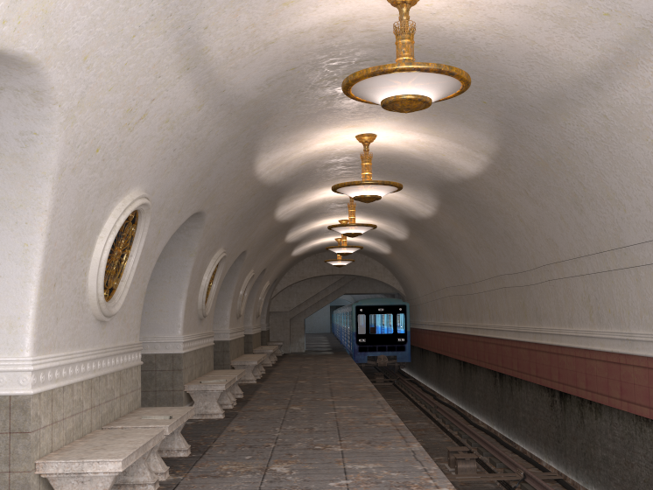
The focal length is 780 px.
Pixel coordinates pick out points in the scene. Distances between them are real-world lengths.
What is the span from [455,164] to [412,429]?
26.6ft

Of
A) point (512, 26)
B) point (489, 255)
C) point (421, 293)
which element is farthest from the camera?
point (421, 293)

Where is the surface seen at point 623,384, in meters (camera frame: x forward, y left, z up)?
(9.07, -3.51, -1.65)

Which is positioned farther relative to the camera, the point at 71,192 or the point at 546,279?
the point at 546,279

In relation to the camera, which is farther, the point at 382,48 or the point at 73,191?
the point at 382,48

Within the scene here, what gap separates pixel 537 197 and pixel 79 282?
20.7 ft

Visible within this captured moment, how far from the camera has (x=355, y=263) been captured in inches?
1185

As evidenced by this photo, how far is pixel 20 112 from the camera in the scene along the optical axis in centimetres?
474

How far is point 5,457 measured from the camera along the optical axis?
5.33 meters

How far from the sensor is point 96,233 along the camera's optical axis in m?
6.45

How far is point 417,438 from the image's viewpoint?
16226 millimetres

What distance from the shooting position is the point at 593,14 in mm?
5823

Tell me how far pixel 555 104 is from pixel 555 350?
203 inches

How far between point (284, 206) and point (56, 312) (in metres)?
9.38

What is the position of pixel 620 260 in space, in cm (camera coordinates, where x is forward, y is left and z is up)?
(879, -334, -18)

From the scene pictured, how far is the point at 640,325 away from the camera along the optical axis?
8.55 m

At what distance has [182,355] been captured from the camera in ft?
37.2

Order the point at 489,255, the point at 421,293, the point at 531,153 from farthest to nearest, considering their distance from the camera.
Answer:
the point at 421,293 → the point at 489,255 → the point at 531,153

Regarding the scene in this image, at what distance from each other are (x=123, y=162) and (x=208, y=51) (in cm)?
114

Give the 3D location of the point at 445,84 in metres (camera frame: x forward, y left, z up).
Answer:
(5.88, -0.90, 1.21)

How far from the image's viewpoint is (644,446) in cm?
873

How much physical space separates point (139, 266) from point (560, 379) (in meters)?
6.60

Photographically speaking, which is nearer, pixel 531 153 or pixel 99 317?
pixel 99 317
